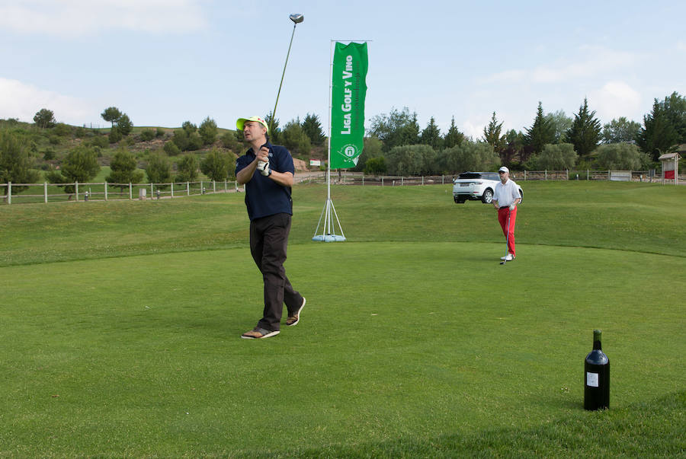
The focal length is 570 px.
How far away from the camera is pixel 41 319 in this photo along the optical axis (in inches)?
246

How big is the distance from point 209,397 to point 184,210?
30.2 m

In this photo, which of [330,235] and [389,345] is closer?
[389,345]

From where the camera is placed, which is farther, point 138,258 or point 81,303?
point 138,258

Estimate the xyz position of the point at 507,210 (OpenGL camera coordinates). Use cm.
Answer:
(377, 44, -1313)

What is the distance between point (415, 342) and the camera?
520 centimetres

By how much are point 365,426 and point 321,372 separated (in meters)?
1.02

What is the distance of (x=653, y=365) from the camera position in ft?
14.6

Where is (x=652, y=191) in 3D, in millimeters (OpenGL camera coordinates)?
(21702, 2669, -40031)

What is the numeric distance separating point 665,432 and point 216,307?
513 cm

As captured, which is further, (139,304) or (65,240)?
(65,240)

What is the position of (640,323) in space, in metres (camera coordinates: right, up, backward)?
(3.13, -0.99, -6.02)

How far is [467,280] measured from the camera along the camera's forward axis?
368 inches

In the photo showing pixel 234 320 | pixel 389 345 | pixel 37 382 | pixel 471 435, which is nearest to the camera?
pixel 471 435

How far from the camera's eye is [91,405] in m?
3.62

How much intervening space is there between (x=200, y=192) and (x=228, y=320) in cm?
5541

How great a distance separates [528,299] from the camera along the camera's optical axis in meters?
7.58

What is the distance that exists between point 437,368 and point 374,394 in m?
0.77

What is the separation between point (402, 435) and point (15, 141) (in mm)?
61104

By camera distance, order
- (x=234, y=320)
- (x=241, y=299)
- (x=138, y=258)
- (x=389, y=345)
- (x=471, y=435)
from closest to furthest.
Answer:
(x=471, y=435) → (x=389, y=345) → (x=234, y=320) → (x=241, y=299) → (x=138, y=258)

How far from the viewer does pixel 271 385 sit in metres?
3.99

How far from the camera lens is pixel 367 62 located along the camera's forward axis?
18406 millimetres

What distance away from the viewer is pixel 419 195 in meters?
48.2
